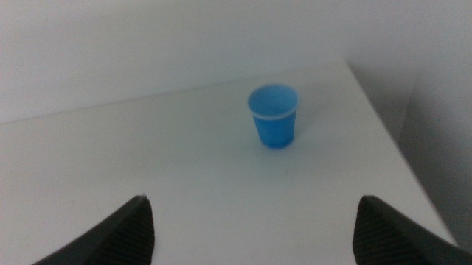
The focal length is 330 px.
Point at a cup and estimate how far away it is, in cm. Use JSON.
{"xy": [274, 99], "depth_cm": 47.5}
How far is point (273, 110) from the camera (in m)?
0.486
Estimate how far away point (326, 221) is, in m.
0.388
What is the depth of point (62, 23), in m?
0.511
